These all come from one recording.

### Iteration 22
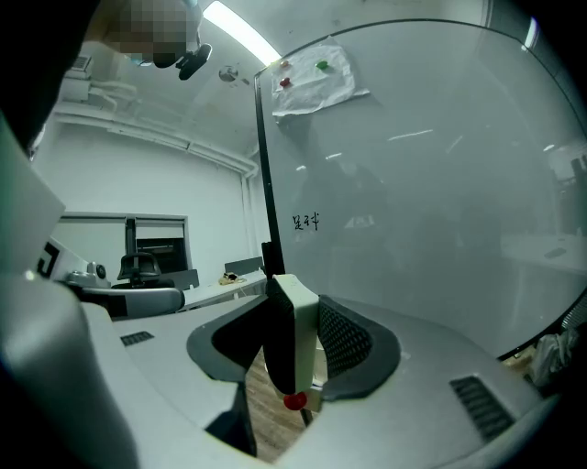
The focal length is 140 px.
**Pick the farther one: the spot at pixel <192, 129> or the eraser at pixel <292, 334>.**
The spot at pixel <192, 129>

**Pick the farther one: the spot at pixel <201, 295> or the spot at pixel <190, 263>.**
The spot at pixel <190, 263>

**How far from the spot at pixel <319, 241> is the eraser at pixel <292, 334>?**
0.16 meters

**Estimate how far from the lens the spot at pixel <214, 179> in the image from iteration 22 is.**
2.23 meters

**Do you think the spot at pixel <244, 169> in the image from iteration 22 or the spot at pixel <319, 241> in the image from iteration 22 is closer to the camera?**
The spot at pixel <319, 241> in the image from iteration 22


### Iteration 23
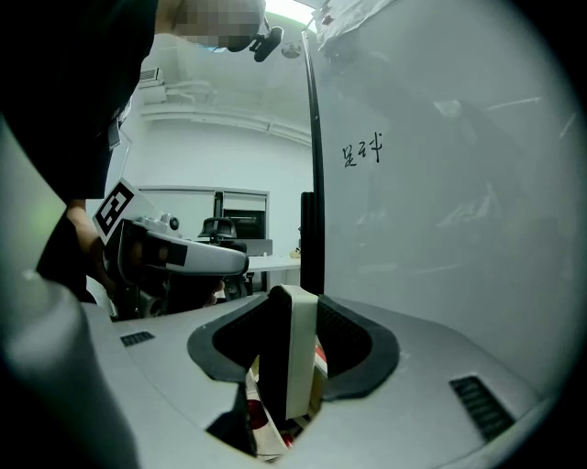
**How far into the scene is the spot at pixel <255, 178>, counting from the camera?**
2.15 meters

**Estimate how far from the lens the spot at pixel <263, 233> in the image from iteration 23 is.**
2.33 meters


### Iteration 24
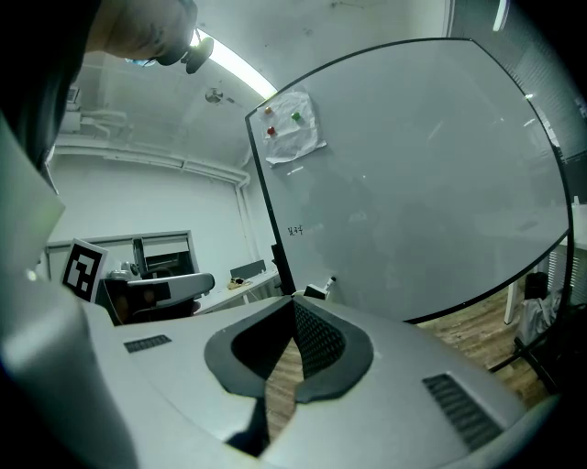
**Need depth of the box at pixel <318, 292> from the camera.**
0.32 meters

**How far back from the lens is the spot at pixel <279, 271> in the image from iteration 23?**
2.12 meters

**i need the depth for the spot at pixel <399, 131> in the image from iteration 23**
0.08 meters

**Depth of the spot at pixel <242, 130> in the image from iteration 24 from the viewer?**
2.34 meters

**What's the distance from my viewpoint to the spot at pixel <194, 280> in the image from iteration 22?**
1.57 meters

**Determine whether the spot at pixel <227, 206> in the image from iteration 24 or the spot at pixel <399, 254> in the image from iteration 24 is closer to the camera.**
The spot at pixel <399, 254> in the image from iteration 24

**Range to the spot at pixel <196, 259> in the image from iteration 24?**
1.90 meters

